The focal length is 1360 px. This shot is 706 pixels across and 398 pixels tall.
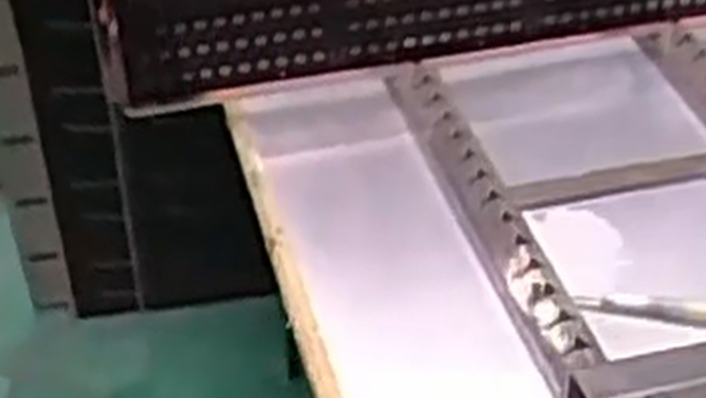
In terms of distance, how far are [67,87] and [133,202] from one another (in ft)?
0.593

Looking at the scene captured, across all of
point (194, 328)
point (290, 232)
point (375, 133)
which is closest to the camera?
point (290, 232)

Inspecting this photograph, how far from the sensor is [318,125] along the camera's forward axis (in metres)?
0.824

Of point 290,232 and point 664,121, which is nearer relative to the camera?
point 290,232

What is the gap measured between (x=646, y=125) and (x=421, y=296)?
0.189 m

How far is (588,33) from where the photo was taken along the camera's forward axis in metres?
0.871

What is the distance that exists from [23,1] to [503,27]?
1.413 feet

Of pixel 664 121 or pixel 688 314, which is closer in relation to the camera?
pixel 688 314

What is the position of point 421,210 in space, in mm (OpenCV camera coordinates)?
(40, 7, 802)

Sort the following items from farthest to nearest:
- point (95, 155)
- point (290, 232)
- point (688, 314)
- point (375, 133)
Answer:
point (95, 155) → point (375, 133) → point (290, 232) → point (688, 314)

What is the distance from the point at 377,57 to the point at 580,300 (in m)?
0.225

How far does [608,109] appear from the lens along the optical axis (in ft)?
2.770

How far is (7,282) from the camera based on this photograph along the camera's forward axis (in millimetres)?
1481

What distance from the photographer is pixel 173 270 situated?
143.2 cm

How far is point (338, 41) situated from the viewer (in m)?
0.830

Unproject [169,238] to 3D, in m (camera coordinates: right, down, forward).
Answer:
(-0.188, 0.040, 1.398)

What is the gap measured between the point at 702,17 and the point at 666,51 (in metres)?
0.033

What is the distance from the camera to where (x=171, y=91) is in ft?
2.648

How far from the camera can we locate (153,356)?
1396 millimetres

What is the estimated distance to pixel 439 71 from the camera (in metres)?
0.852

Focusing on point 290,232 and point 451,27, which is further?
point 451,27

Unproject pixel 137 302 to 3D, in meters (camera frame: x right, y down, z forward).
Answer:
(-0.230, 0.111, 1.454)

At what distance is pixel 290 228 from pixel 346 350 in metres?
0.085
